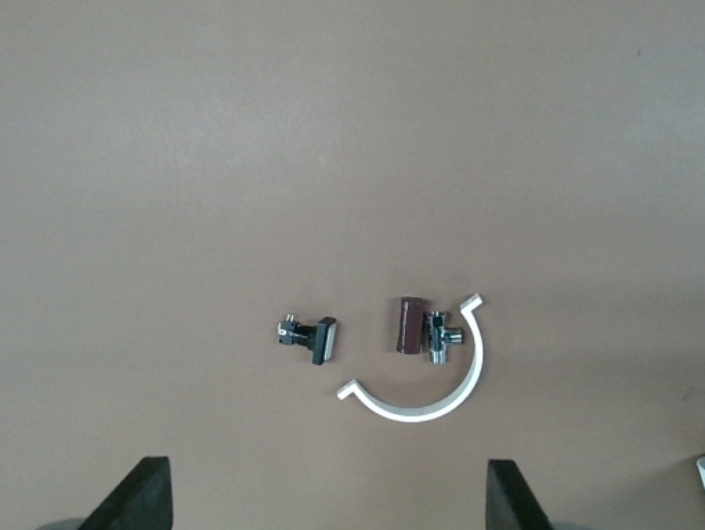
What's the z-distance of pixel (136, 204) from the camera?
1. 636.3 centimetres
2. 136.1 centimetres
3. 294.3 centimetres
4. 62.9 centimetres
4.
Is the camera more than 100 centimetres away from pixel (250, 366)?
1. Yes
2. No
2.
How far apart are pixel (226, 222) and pixel (279, 410) in real space, point to point?
1. 7.3 centimetres
2. 23.4 centimetres
3. 13.0 centimetres
4. 4.1 centimetres
2.
How far into the scene is pixel (575, 253), counting from the camera?
1. 158.7 centimetres
2. 259.7 centimetres
3. 97.0 centimetres
4. 59.3 centimetres
4.
Could you estimate how far pixel (553, 482) is from the camera?
1. 62.7 centimetres
2. 127.1 centimetres
1.
What's the distance from my viewpoint to pixel (279, 410)?
1. 274.5 centimetres
2. 133.1 centimetres
3. 64.5 centimetres
3.
Tell me the distance from the viewpoint to pixel (226, 222).
1. 62.3 centimetres
2. 33.1 centimetres
1.
